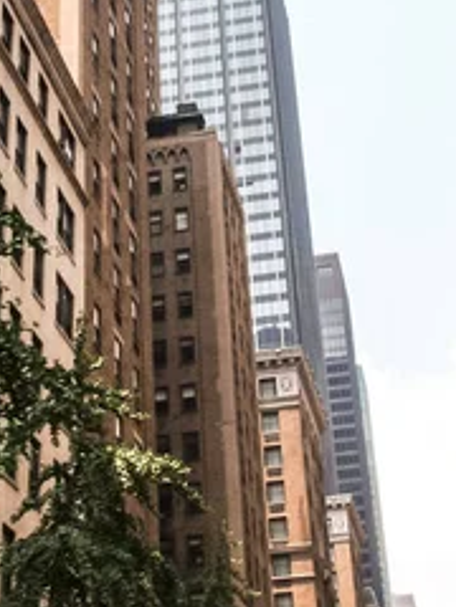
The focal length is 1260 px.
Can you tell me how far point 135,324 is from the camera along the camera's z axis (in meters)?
61.9

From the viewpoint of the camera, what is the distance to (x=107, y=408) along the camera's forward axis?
16.5m

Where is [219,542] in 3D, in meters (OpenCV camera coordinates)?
(-0.20, 4.90, 26.91)

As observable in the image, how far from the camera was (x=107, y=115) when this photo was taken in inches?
2376

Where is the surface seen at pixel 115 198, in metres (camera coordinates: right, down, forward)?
(-5.40, -5.03, 59.84)

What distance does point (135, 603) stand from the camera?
672 inches

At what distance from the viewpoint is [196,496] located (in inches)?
800

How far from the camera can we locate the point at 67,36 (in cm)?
5693

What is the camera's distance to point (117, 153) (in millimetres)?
62214

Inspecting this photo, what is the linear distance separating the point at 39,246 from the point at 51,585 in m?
4.41

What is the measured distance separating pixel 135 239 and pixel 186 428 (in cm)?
1825

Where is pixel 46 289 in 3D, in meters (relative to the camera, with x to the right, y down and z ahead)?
(-5.78, -0.46, 40.12)

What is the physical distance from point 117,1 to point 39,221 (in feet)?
98.8

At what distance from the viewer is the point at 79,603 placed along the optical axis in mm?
16691

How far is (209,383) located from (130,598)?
62.7m

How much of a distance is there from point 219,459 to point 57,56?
38030mm

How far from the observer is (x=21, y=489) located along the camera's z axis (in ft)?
117

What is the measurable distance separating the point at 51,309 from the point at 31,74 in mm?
7951
